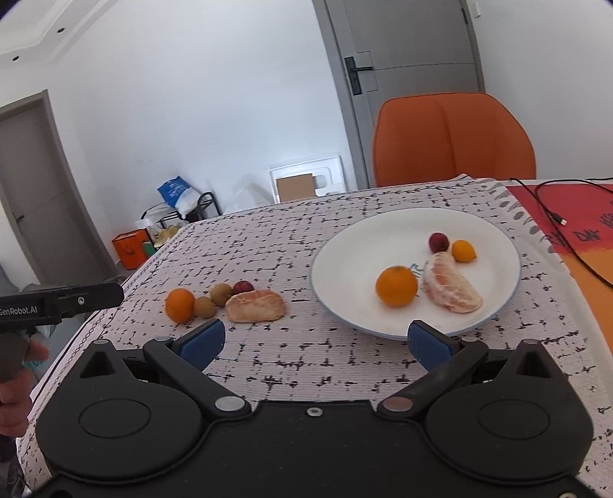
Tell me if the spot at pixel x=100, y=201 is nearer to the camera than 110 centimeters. no
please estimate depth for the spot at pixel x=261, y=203 177.4 centimeters or so.
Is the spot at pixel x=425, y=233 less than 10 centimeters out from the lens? no
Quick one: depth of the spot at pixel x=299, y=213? About 51.5 centimeters.
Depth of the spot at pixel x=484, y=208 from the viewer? Roughly 36.8 centimeters from the viewpoint.
